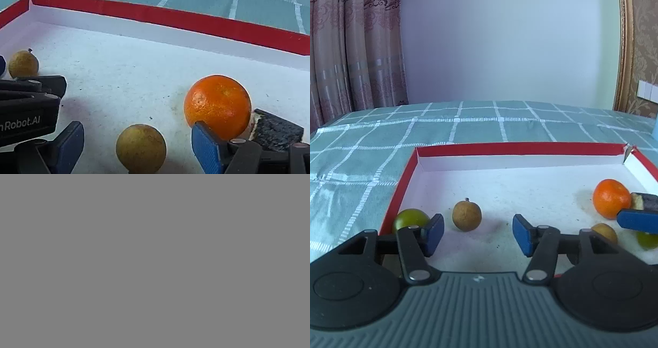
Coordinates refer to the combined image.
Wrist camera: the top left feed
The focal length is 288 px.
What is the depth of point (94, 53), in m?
0.26
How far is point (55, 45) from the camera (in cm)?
27.1
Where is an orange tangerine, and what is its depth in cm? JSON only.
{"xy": [218, 106], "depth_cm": 17.0}
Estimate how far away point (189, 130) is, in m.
0.19
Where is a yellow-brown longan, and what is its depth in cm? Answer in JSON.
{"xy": [140, 150], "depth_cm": 15.1}
